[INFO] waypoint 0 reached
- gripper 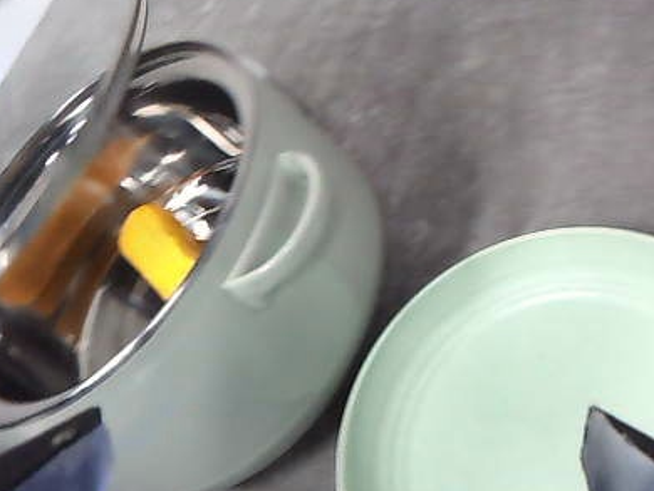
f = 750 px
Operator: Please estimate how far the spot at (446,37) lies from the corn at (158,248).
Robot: 24.7 cm
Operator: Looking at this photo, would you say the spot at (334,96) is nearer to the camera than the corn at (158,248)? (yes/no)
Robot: No
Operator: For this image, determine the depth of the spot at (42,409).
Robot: 33.2 cm
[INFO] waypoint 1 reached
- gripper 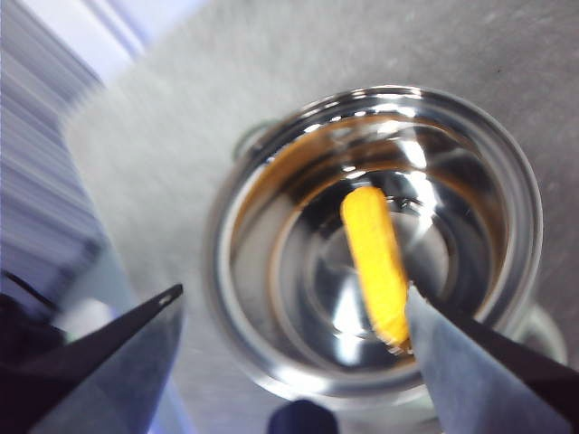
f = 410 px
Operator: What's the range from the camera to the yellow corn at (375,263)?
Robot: 32.6 cm
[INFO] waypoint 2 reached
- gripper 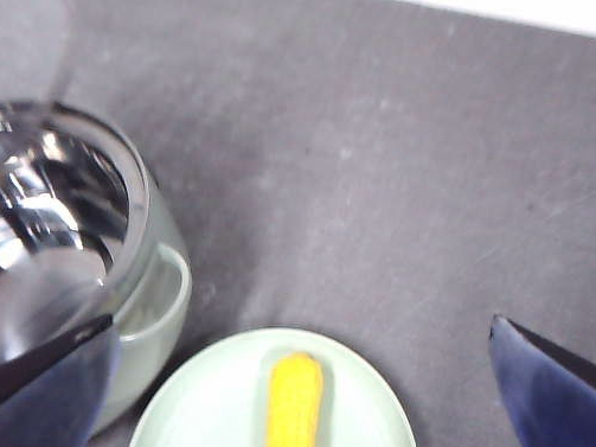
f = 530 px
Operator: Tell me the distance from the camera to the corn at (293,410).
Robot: 36.6 cm
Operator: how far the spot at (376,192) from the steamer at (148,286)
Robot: 25.8 cm
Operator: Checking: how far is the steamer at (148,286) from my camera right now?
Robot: 34.1 cm
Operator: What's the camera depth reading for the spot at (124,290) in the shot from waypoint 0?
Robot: 49.6 cm
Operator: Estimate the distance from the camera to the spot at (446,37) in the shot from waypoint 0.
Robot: 52.6 cm
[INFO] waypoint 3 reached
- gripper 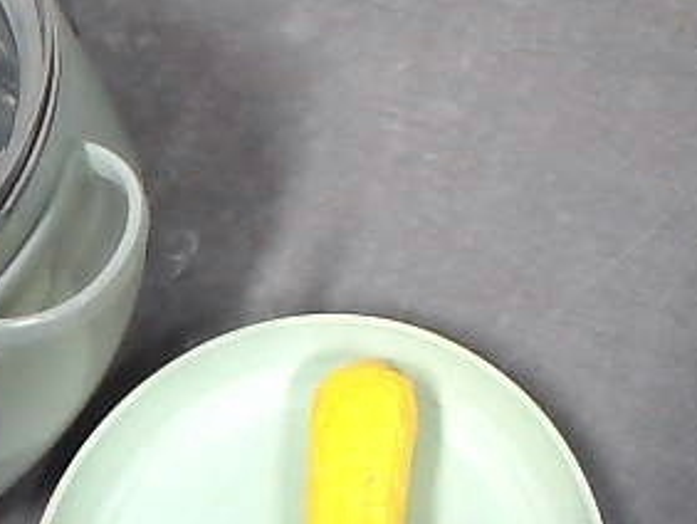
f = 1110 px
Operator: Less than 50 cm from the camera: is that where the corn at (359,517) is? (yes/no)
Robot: Yes
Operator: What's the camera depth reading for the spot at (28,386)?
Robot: 37.1 cm
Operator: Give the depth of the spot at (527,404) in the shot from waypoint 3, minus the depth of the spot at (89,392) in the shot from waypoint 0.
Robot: 8.7 cm
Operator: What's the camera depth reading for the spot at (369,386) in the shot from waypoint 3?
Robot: 40.4 cm
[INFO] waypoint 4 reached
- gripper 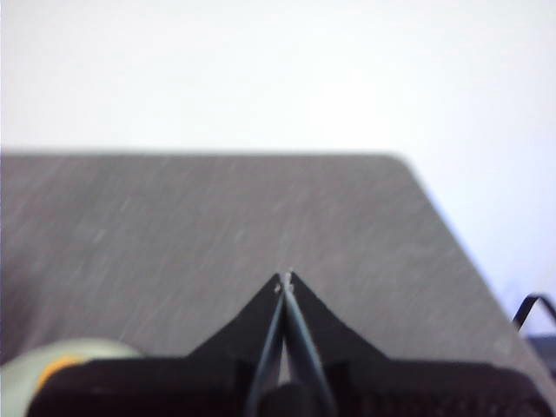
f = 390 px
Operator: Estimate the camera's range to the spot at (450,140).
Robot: 85.0 cm
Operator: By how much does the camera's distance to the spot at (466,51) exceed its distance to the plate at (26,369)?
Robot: 36.1 cm
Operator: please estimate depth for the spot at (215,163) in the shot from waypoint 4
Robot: 79.6 cm
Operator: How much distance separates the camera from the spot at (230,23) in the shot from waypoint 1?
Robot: 71.3 cm
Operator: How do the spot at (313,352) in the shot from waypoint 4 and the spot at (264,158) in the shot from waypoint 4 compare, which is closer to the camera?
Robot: The spot at (313,352) in the shot from waypoint 4
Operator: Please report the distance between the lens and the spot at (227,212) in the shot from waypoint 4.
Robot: 65.5 cm
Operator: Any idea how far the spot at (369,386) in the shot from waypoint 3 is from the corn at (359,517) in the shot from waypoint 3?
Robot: 4.7 cm
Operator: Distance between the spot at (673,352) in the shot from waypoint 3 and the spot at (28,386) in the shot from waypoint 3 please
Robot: 24.4 cm
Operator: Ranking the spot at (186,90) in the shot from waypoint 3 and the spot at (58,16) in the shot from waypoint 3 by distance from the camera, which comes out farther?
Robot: The spot at (186,90) in the shot from waypoint 3
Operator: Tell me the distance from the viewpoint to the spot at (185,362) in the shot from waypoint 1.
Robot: 8.3 cm
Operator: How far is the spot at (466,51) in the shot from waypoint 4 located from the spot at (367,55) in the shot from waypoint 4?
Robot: 18.9 cm
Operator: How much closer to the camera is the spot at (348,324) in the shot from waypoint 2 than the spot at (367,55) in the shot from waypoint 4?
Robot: 30.6 cm
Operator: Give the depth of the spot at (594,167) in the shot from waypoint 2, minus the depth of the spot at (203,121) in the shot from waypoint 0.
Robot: 7.0 cm
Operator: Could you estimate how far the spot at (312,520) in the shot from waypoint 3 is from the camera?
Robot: 38.5 cm
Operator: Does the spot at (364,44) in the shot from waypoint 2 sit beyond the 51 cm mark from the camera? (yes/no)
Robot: Yes
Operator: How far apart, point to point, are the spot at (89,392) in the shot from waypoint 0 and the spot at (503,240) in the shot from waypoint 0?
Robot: 22.4 cm
